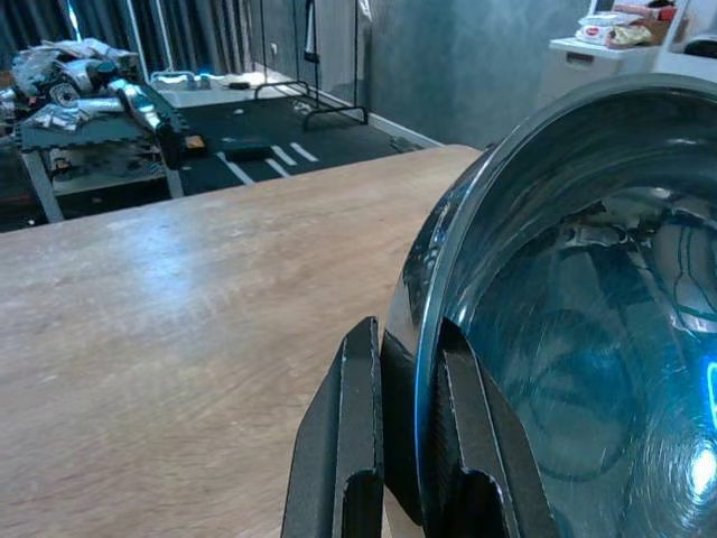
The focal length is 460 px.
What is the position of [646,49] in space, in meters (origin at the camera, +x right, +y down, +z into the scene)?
(0.828, -0.636, 1.315)

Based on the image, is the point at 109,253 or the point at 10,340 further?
the point at 109,253

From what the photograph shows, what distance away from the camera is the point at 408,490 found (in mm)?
75

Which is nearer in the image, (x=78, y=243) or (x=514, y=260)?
(x=514, y=260)

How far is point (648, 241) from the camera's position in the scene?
0.148 metres

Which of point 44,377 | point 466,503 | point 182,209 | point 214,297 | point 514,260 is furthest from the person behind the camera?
point 182,209

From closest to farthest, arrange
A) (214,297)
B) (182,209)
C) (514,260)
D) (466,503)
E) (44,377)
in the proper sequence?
1. (466,503)
2. (514,260)
3. (44,377)
4. (214,297)
5. (182,209)

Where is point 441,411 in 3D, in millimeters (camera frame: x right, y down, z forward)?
(13, 24, 74)

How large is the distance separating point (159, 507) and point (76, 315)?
190mm

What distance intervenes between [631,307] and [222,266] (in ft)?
1.115

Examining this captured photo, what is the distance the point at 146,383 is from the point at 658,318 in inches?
11.14

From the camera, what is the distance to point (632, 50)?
4.279 ft

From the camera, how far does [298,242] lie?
1.476ft

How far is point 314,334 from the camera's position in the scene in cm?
33.7

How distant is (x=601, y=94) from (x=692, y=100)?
0.118 feet

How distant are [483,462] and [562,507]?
0.078 meters

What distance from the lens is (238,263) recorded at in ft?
1.362

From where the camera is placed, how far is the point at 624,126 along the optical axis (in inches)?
4.64

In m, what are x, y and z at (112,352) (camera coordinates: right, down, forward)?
(-0.174, 0.059, 0.315)

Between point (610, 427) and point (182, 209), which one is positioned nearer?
point (610, 427)

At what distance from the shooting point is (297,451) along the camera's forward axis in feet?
0.230

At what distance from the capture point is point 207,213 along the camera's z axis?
19.57 inches

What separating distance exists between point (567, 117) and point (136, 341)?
319 mm
